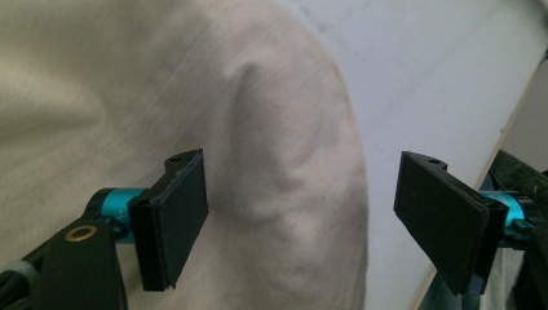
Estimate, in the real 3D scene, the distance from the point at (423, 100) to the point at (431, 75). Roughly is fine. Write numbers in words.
three centimetres

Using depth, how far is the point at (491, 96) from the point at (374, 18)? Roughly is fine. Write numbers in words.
twelve centimetres

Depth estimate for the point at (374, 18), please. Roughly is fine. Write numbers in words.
twenty-three centimetres

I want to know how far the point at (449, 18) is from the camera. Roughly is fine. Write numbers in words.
twenty-seven centimetres

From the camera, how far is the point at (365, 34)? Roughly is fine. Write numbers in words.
twenty-one centimetres

